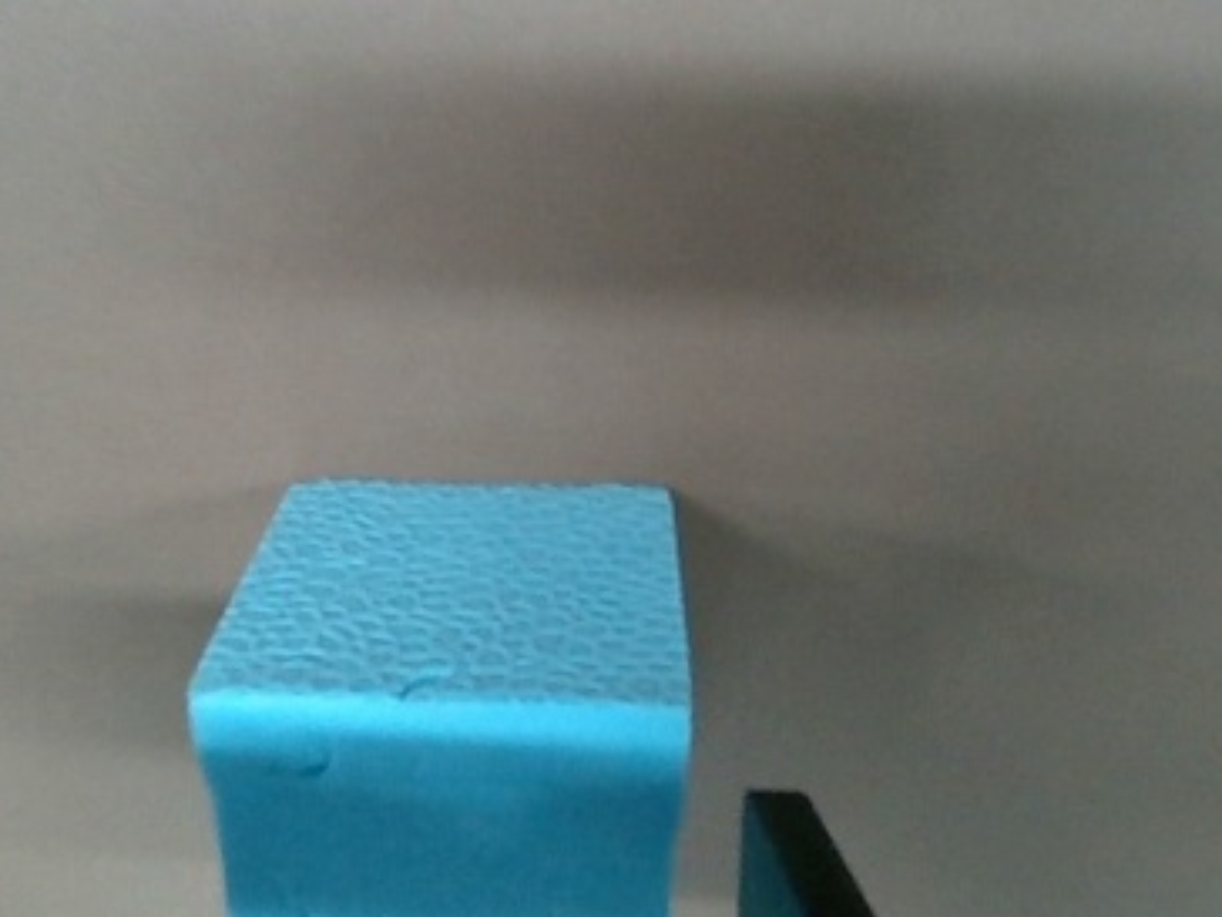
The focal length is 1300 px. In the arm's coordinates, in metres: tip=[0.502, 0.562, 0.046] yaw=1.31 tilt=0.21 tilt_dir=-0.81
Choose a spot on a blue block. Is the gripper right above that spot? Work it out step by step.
Blue block: at (438, 693)
Spot straight below the gripper: (372, 821)
Offset right in the image ~ 0.009 m
Offset up in the image ~ 0.018 m
Image right, in the arm's axes = (cos(yaw), sin(yaw)) = (cos(1.31), sin(1.31)) = (0.258, 0.966)
Image up, in the arm's axes = (-sin(yaw), cos(yaw)) = (-0.966, 0.258)
Move = offset right * image right + offset up * image up = 0.009 * (0.258, 0.966) + 0.018 * (-0.966, 0.258) = (-0.015, 0.013) m
New position = tip + move = (0.502, 0.562) + (-0.015, 0.013) = (0.487, 0.575) m
Length of the move = sqrt((-0.015)**2 + 0.013**2) = 0.01985 m
Lined up (within 0.02 m)? 0.01985 < 0.02, so yes
